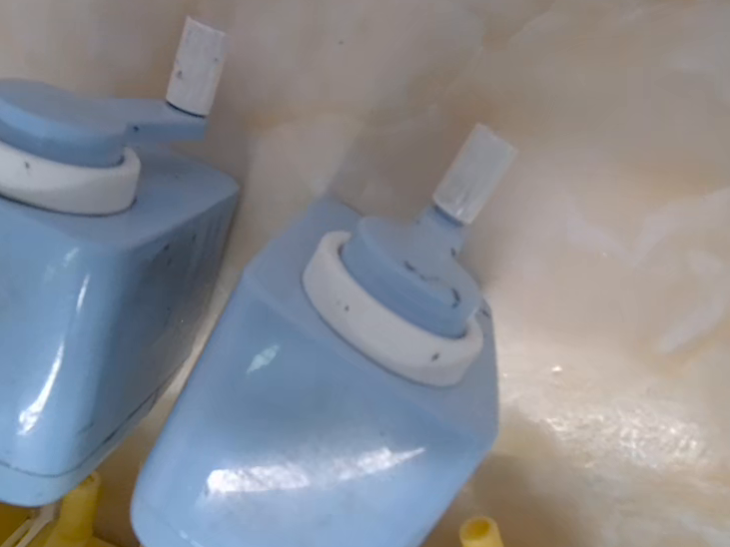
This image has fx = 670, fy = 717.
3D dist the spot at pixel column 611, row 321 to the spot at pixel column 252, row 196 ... 10.2 cm
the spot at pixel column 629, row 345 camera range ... 18.3 cm
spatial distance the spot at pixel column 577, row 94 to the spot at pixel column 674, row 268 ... 4.8 cm
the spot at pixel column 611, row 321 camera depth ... 18.2 cm
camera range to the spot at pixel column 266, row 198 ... 18.8 cm
